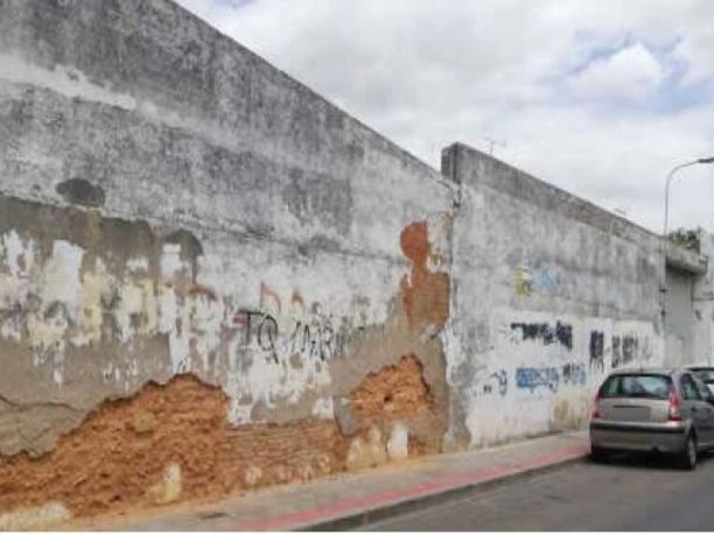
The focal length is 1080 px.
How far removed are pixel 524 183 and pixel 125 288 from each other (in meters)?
10.9

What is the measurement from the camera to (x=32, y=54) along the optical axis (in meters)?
9.03

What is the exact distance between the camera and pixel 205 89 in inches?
437

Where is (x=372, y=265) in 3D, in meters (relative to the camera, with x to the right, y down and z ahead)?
(0.21, -0.03, 14.24)

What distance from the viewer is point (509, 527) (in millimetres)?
10884

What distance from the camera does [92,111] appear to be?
381 inches

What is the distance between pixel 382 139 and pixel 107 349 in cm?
594

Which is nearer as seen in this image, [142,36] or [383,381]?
[142,36]

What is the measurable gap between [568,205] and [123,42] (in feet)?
43.9

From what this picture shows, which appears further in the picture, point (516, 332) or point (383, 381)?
point (516, 332)

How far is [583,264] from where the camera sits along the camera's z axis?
2257 centimetres

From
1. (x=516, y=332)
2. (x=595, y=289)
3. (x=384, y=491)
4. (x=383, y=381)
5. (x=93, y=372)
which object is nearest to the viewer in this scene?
(x=93, y=372)

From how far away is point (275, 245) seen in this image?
12.2m

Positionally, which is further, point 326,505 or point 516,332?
point 516,332

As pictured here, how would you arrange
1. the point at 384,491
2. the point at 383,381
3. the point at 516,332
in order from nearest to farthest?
the point at 384,491 < the point at 383,381 < the point at 516,332

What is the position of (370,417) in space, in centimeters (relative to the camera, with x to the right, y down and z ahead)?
(18, 197, 1413)

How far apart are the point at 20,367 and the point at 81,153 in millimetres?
1982

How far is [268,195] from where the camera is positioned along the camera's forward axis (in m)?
12.1

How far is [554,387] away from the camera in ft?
68.3

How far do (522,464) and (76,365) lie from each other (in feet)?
27.1

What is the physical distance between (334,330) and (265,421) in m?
1.75

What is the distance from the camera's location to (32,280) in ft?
29.7

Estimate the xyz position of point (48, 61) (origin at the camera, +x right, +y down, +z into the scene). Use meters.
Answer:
(-2.64, -1.77, 9.18)
